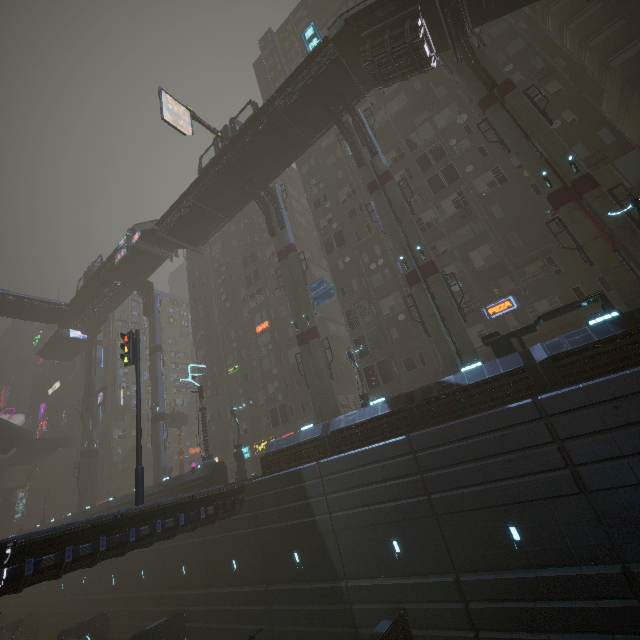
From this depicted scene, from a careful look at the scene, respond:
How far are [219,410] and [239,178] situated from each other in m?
28.2

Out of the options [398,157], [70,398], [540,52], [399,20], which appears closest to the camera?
[399,20]

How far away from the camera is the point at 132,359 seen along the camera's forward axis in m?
19.7

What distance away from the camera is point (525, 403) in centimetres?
1359

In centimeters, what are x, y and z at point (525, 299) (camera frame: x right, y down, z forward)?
(1548, -154, 2411)

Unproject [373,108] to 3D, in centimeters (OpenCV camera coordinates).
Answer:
(618, -2441, 3694)

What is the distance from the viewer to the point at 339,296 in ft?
107

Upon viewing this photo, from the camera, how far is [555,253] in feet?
77.3

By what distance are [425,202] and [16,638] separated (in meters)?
71.4

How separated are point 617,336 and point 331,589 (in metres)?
18.2

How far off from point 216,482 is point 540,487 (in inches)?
885

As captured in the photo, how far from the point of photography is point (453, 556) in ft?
46.7

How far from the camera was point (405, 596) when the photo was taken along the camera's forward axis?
14.9 meters

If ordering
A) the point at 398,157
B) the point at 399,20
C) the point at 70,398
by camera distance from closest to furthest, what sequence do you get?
1. the point at 399,20
2. the point at 398,157
3. the point at 70,398

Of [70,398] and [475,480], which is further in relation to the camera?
[70,398]

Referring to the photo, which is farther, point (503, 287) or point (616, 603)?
point (503, 287)

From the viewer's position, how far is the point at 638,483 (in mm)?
11203

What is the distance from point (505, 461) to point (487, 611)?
234 inches

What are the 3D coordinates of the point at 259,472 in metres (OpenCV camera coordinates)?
(-6.94, 17.48, 36.69)

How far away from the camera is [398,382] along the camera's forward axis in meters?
27.5

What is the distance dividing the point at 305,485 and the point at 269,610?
25.4 ft

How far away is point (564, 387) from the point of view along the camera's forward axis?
13250 millimetres

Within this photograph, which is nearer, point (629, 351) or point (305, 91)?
point (629, 351)
